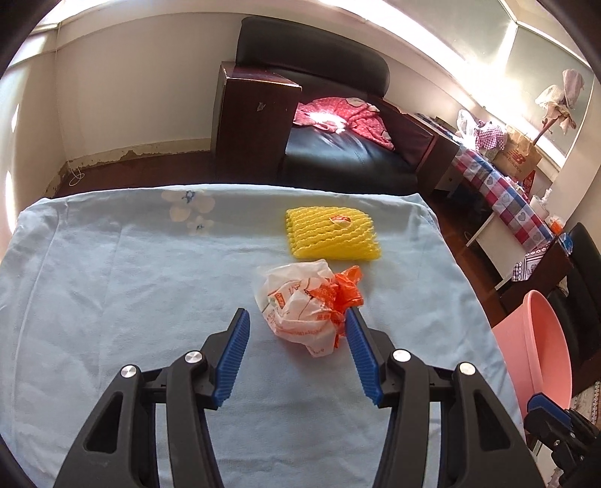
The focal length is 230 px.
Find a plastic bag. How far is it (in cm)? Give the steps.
Location: (303, 302)
Edge pixels: (263, 315), (363, 302)
Size in pixels = √((363 − 263)² + (315 − 302)²) = 101 px
True size ≈ 5.8 cm
Distance from the camera = focal length × true size ÷ size in pixels = 230 × 5.8 ÷ 101 = 13.2 cm
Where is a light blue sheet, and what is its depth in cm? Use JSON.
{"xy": [105, 283], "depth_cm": 12.6}
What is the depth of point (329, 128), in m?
0.760
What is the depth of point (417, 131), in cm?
73.6
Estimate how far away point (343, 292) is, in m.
0.132
